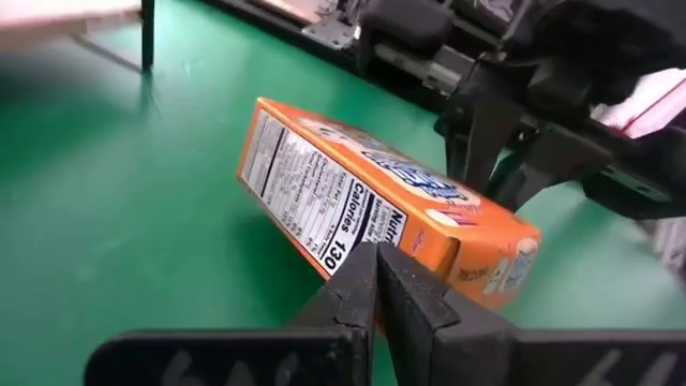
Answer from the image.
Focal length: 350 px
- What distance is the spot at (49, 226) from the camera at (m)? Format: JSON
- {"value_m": 0.141}
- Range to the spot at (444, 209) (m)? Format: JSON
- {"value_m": 0.110}
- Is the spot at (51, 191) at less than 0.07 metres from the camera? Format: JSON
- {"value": false}
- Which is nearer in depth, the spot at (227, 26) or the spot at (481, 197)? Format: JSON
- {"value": "spot at (481, 197)"}
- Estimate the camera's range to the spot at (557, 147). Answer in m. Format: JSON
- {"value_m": 0.160}
